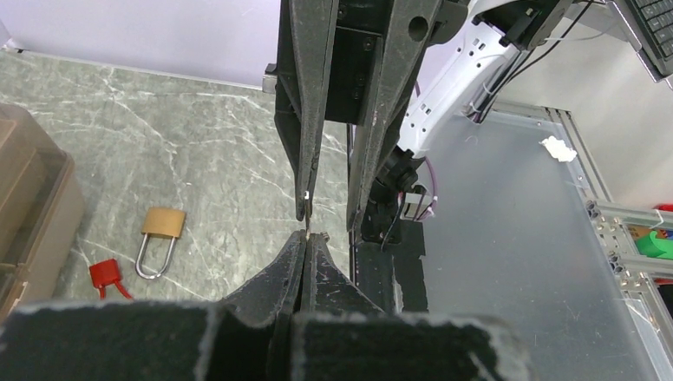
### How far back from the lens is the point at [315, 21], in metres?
around 0.145 metres

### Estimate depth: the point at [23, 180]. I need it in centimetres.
around 42.4 centimetres

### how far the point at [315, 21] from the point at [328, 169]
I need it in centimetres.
around 56.8 centimetres

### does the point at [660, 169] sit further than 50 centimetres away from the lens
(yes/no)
yes

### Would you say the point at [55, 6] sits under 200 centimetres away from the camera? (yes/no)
yes

